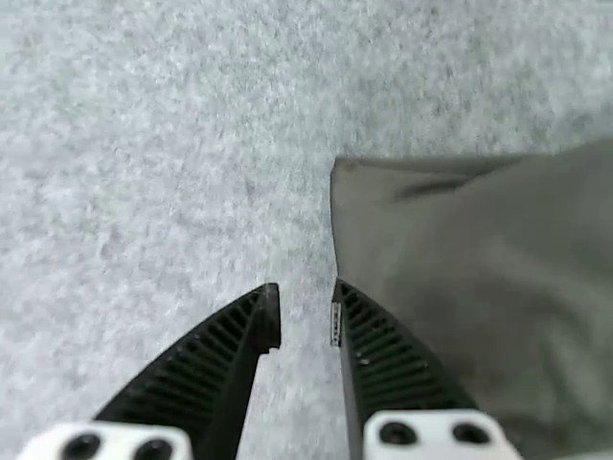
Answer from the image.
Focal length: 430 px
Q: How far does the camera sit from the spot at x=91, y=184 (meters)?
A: Around 0.207 meters.
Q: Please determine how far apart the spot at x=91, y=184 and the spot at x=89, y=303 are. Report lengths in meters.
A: Around 0.059 meters.
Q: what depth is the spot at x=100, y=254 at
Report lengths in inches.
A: Around 8.4 inches.
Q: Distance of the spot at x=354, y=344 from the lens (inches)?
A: Around 4.0 inches.
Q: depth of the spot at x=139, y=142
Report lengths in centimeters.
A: Around 20.3 centimeters.
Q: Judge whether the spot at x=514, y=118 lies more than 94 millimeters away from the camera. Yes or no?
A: Yes.
